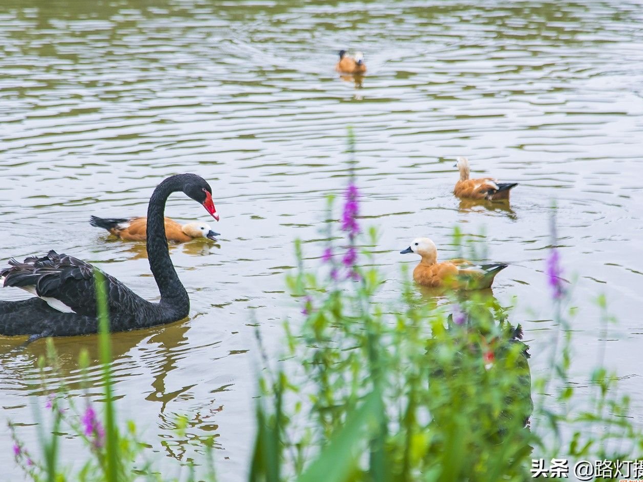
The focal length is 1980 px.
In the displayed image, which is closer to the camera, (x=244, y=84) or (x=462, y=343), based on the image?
(x=462, y=343)

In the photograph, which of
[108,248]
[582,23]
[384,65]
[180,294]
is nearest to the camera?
[180,294]

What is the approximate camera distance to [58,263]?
14.6m

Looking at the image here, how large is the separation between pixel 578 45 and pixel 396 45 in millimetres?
3574

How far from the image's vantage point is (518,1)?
50.1 m

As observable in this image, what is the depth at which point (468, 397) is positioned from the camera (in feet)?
20.9

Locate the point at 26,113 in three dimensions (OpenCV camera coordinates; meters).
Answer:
(-4.27, -1.84, 28.64)

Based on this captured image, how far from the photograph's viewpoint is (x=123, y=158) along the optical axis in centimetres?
2457

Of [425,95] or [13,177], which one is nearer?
[13,177]

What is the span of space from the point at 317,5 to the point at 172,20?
17.8 feet

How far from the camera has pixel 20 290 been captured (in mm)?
17273

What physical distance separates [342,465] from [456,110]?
2570 centimetres

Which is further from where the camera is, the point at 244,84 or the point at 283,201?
the point at 244,84

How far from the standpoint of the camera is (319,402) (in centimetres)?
624

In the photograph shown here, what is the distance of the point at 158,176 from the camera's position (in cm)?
2300

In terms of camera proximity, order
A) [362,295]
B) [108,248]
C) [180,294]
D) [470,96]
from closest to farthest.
[362,295] < [180,294] < [108,248] < [470,96]

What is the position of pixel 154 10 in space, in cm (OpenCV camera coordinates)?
(-393, -544, 4655)

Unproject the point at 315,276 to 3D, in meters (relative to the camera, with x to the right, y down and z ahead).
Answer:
(-0.02, 0.11, 6.31)

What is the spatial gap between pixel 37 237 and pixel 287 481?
12.6m

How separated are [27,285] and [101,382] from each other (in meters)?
1.70

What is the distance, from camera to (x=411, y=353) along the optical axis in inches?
236

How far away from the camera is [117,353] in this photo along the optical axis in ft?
47.7

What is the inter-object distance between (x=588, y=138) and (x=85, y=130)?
6781 mm
